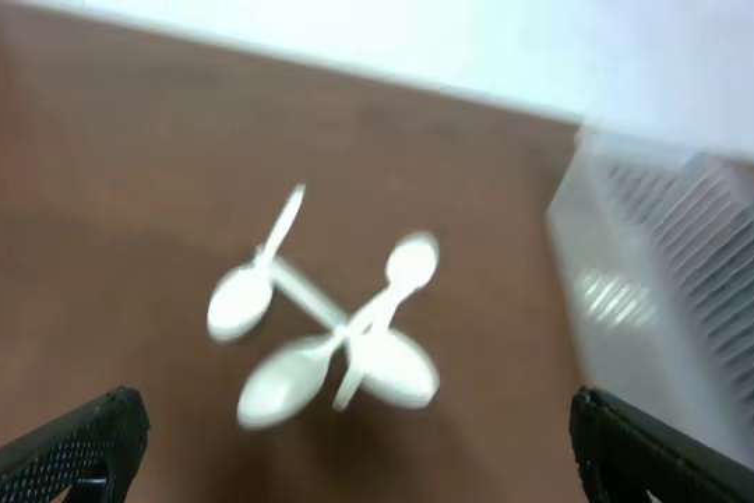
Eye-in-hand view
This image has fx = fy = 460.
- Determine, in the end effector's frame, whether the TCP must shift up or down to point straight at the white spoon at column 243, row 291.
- down
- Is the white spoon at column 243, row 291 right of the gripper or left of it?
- left
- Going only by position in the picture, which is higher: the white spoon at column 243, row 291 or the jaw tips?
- the white spoon at column 243, row 291
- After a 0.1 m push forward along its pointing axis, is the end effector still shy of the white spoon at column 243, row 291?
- yep
